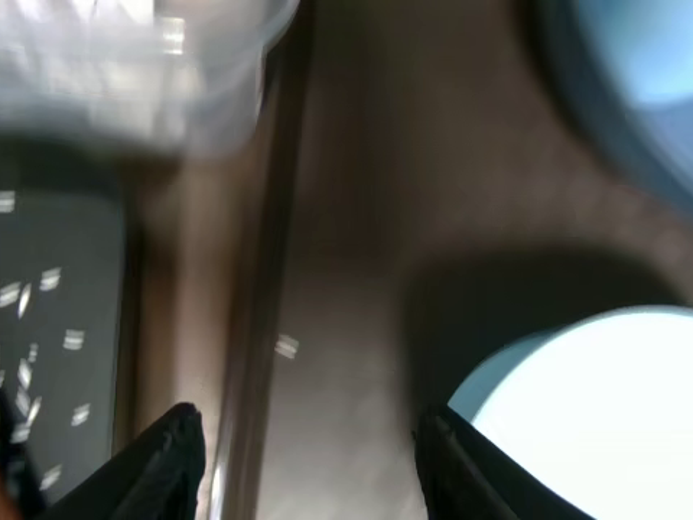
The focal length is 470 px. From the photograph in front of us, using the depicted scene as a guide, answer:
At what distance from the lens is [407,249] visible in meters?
0.171

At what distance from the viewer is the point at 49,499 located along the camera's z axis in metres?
0.146

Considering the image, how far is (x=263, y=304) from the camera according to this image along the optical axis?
0.162m

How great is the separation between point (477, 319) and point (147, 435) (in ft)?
0.419

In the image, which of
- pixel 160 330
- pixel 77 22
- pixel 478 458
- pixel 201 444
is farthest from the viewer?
pixel 160 330

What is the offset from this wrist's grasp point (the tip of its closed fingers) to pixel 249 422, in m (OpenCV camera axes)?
(-0.024, 0.022, 0.064)

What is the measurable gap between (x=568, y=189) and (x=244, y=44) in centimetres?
12.9

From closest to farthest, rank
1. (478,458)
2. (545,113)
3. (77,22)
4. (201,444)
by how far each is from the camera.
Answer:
(478,458)
(201,444)
(77,22)
(545,113)

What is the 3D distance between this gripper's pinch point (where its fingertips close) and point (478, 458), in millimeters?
38

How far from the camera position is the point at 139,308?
156 mm

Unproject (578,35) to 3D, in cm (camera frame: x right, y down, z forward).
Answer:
(6.7, -6.5, 14.1)

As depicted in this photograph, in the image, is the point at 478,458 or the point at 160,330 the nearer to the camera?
the point at 478,458

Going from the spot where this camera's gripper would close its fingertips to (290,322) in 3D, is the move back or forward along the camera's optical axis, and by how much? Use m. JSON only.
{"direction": "forward", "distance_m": 0.069}

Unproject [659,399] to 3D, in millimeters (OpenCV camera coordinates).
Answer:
(99, 44, 157)

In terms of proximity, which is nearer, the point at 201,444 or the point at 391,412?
the point at 201,444

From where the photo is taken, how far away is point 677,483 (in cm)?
16.4

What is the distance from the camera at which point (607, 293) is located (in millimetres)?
182

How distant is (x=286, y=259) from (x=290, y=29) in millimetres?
84

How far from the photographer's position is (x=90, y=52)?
134 mm

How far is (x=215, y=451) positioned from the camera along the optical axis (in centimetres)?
15.6

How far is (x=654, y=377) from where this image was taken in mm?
152

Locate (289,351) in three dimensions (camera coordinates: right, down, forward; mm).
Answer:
(-20, 32, 162)

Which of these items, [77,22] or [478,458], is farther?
[77,22]

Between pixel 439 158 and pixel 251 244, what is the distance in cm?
7.5

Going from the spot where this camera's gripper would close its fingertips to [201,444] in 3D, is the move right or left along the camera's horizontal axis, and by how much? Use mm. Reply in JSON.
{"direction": "left", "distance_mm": 21}

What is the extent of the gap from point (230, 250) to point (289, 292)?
0.084 feet

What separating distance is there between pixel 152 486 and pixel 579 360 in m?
0.122
